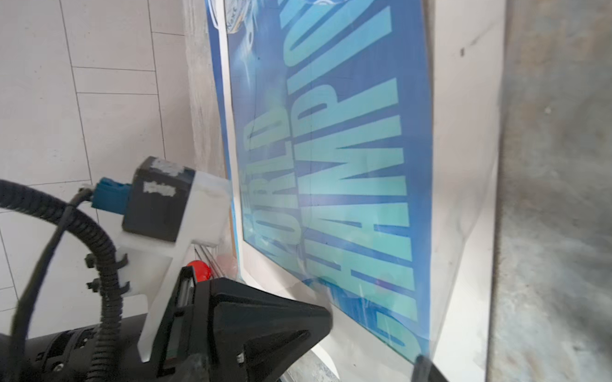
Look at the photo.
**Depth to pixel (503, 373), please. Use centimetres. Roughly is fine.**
About 11 centimetres.

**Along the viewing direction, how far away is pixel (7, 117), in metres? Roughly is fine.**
About 0.51 metres.

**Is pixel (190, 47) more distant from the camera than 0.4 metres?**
Yes.

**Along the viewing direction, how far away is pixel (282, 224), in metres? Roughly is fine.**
About 0.26 metres.

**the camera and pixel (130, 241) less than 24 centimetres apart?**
Yes.

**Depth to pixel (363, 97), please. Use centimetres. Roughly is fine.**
About 16 centimetres.

